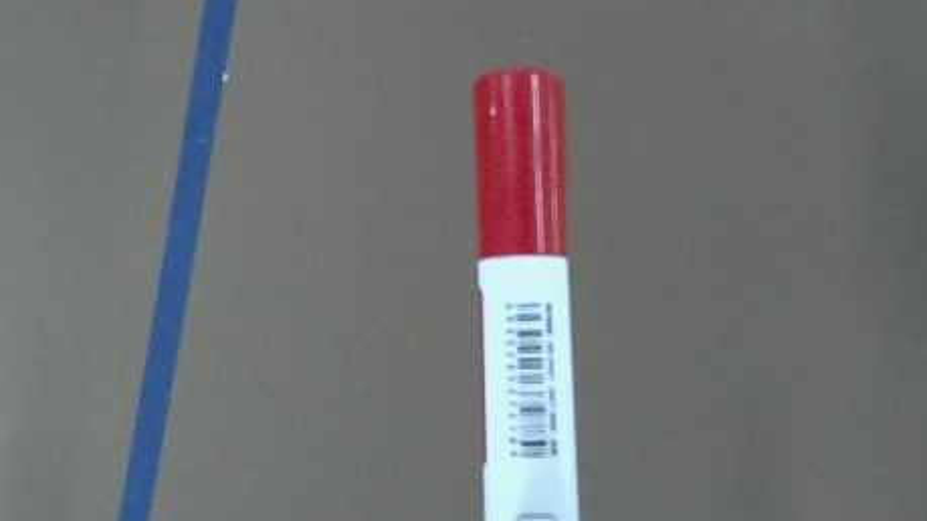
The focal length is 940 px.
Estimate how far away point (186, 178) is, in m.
0.313
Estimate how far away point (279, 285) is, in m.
0.317
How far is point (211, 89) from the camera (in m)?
0.311
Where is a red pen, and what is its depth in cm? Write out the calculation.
Pixel: (526, 380)
Endpoints: (483, 389), (573, 385)
Span in pixels = sqrt((573 - 483)^2 + (389 - 385)^2) = 90 px
Physical span: about 1.4 cm
Distance = focal length * physical span / span in pixels = 940 * 1.4 / 90 = 14.6 cm
